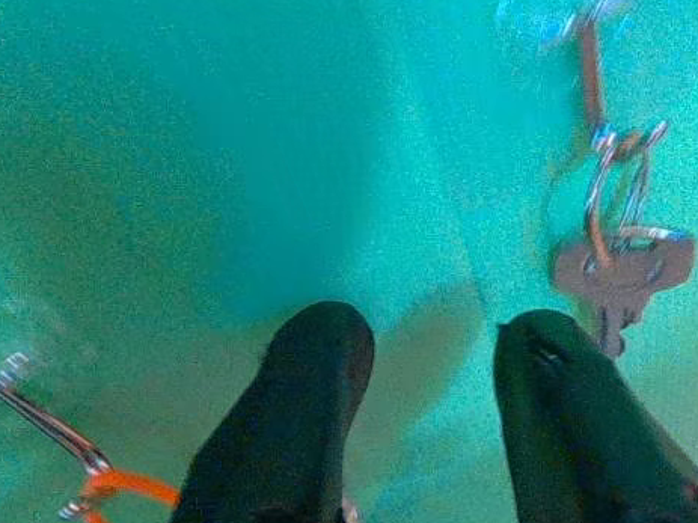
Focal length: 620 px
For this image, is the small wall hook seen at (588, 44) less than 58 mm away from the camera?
no
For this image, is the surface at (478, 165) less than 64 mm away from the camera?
no
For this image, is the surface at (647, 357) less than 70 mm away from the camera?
no
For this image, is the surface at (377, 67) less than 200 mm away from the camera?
yes
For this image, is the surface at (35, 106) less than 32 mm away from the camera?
no
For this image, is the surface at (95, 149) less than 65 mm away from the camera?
no
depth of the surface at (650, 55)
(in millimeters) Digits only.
100
